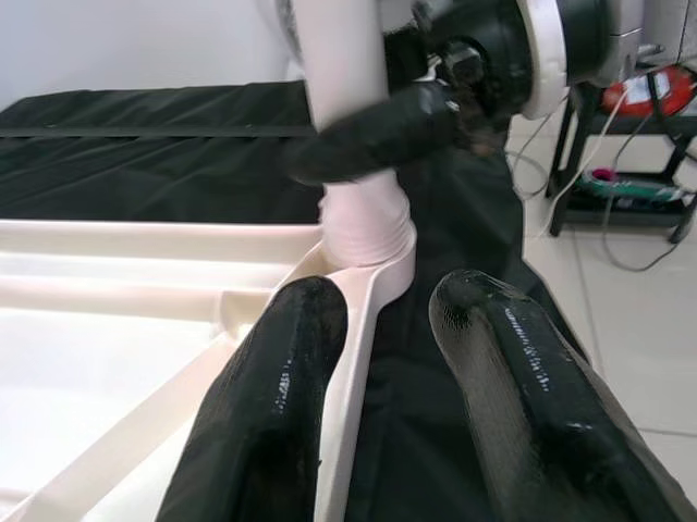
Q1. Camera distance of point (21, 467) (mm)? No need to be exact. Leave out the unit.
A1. 220

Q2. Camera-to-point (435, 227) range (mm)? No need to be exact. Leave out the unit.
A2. 319

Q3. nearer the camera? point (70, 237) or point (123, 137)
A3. point (70, 237)

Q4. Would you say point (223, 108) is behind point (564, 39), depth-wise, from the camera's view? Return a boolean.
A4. true

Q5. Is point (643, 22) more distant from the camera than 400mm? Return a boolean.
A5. false

